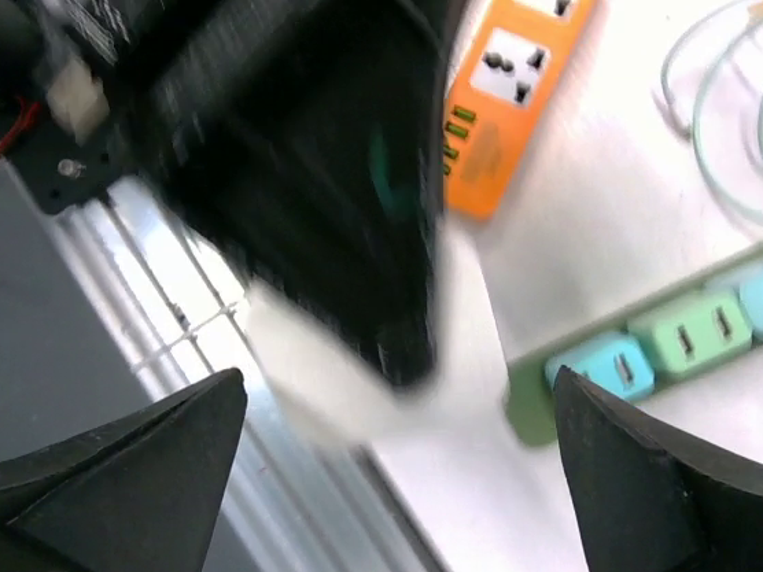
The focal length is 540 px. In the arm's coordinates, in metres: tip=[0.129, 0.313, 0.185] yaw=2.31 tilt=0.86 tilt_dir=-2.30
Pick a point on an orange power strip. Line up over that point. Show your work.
Orange power strip: pixel (531, 29)
Going straight down, the gripper lands at: (396, 382)
Gap right in the picture ≈ 0.049 m
Gap up in the picture ≈ 0.168 m
Picture right, in the arm's axes = (cos(yaw), sin(yaw)) = (cos(2.31), sin(2.31)) = (-0.674, 0.739)
Picture up, in the arm's axes = (-sin(yaw), cos(yaw)) = (-0.739, -0.674)
Move = gap right * picture right + gap up * picture up = 0.049 * (-0.674, 0.739) + 0.168 * (-0.739, -0.674) = (-0.157, -0.077) m
New position = tip + move = (0.129, 0.313) + (-0.157, -0.077) = (-0.028, 0.236) m
Length of the move = sqrt((-0.157)^2 + (-0.077)^2) = 0.175 m
Lined up already (within 0.02 m)? 0.175 >= 0.02, so no
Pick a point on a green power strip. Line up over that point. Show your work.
Green power strip: pixel (529, 403)
Going straight down, the gripper lands at: (396, 382)
Gap right in the picture ≈ 0.049 m
Gap up in the picture ≈ -0.031 m
Picture right, in the arm's axes = (cos(yaw), sin(yaw)) = (cos(2.31), sin(2.31)) = (-0.674, 0.739)
Picture up, in the arm's axes = (-sin(yaw), cos(yaw)) = (-0.739, -0.674)
Move = gap right * picture right + gap up * picture up = 0.049 * (-0.674, 0.739) + (-0.031) * (-0.739, -0.674) = (-0.010, 0.057) m
New position = tip + move = (0.129, 0.313) + (-0.010, 0.057) = (0.119, 0.370) m
Length of the move = sqrt((-0.010)^2 + 0.057^2) = 0.058 m
Lined up already (within 0.02 m)? 0.058 >= 0.02, so no
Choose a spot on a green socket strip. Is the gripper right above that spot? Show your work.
Green socket strip: pixel (677, 351)
Going straight down, the gripper lands at: (396, 382)
Gap right in the picture ≈ 0.108 m
Gap up in the picture ≈ 0.001 m
Picture right, in the arm's axes = (cos(yaw), sin(yaw)) = (cos(2.31), sin(2.31)) = (-0.674, 0.739)
Picture up, in the arm's axes = (-sin(yaw), cos(yaw)) = (-0.739, -0.674)
Move = gap right * picture right + gap up * picture up = 0.108 * (-0.674, 0.739) + 0.001 * (-0.739, -0.674) = (-0.074, 0.079) m
New position = tip + move = (0.129, 0.313) + (-0.074, 0.079) = (0.055, 0.392) m
Length of the move = sqrt((-0.074)^2 + 0.079^2) = 0.108 m
Lined up (within 0.02 m)? 0.108 >= 0.02, so no
